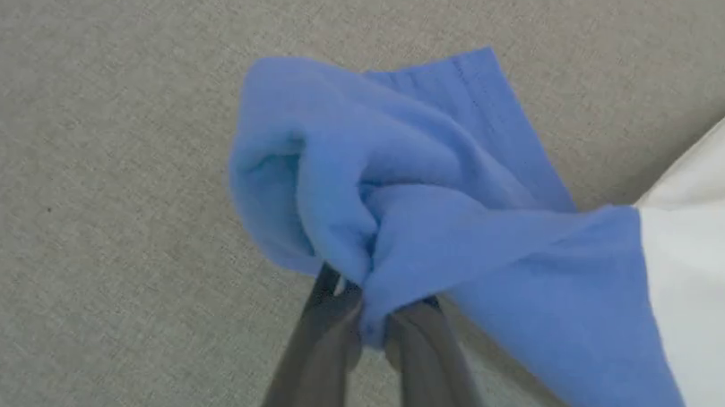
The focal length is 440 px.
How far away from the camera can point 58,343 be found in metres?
0.186

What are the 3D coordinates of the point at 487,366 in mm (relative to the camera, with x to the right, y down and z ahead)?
(57, 75, 201)

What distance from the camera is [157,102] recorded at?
22.5 centimetres

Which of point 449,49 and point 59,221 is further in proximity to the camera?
point 449,49

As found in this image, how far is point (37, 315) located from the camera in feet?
0.618

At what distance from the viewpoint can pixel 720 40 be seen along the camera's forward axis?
0.305 metres

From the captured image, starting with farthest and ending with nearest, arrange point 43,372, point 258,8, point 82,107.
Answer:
point 258,8, point 82,107, point 43,372

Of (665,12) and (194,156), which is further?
(665,12)

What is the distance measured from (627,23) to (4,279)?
0.388 meters

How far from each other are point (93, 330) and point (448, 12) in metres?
0.258

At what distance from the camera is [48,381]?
0.595 feet

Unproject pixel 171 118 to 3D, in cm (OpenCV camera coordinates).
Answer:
(-9.7, -4.4, 22.3)

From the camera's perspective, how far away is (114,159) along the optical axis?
0.212 metres

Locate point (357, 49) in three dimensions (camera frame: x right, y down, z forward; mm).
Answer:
(-3, -88, 251)

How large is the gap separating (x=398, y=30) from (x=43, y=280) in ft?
0.739

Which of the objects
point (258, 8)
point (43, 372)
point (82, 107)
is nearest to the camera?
point (43, 372)

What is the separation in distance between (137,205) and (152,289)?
4.1cm

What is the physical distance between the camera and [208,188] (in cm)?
21.3

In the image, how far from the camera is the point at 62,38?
23.2 cm

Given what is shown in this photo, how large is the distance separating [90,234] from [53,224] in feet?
0.062

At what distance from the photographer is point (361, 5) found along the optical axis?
26.4cm

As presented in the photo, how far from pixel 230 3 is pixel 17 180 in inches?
5.75

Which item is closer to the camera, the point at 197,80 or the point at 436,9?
the point at 197,80
